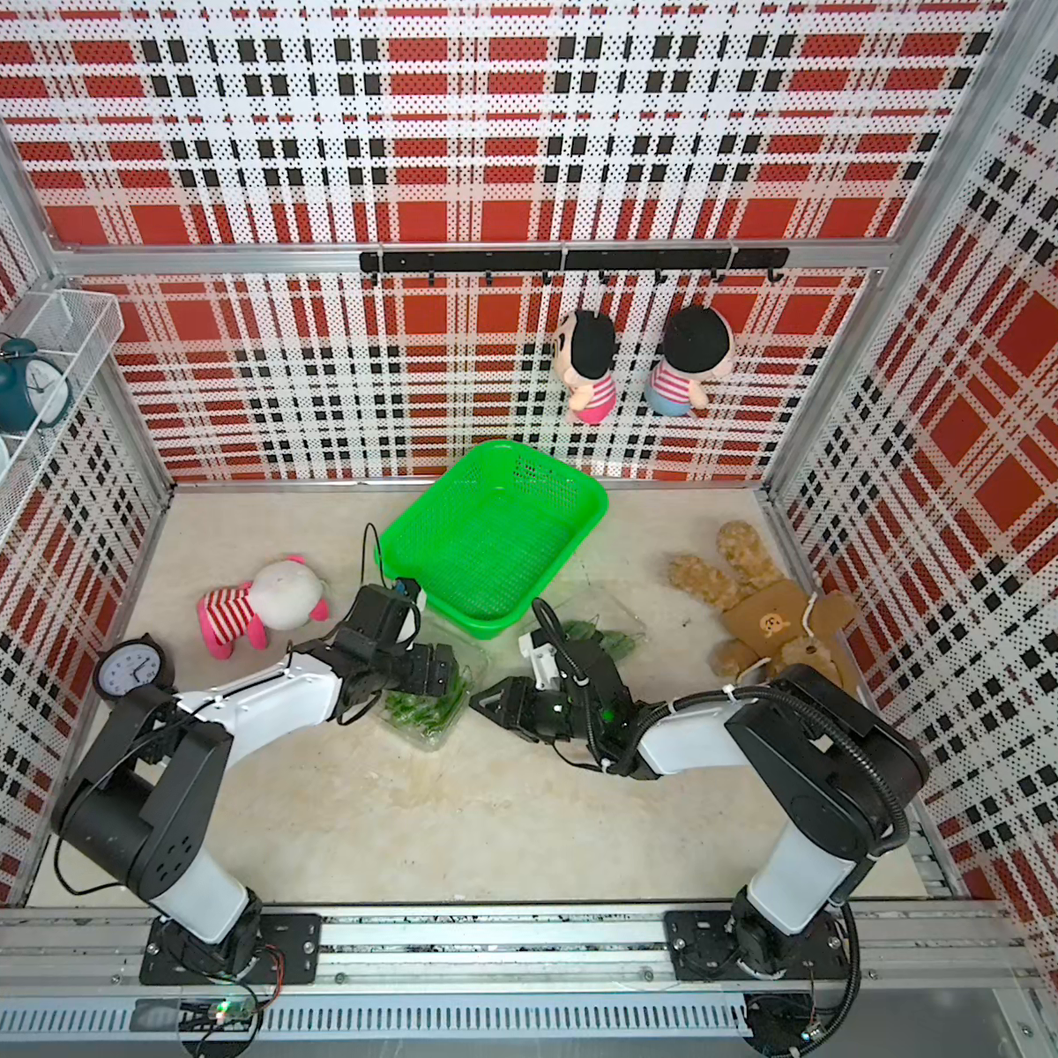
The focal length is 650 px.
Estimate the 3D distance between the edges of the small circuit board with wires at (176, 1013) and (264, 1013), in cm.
11.6
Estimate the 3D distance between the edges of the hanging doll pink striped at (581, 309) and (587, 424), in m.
0.171
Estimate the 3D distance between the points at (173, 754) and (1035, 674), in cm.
91.2
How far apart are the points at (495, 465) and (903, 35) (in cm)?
75.4
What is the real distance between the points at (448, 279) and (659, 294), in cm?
32.3
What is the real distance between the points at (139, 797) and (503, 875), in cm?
50.1
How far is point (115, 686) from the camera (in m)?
0.948
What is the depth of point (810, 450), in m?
1.160
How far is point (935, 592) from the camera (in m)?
0.884
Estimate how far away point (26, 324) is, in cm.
83.6
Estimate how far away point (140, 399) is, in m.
1.126
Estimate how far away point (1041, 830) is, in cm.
73.0
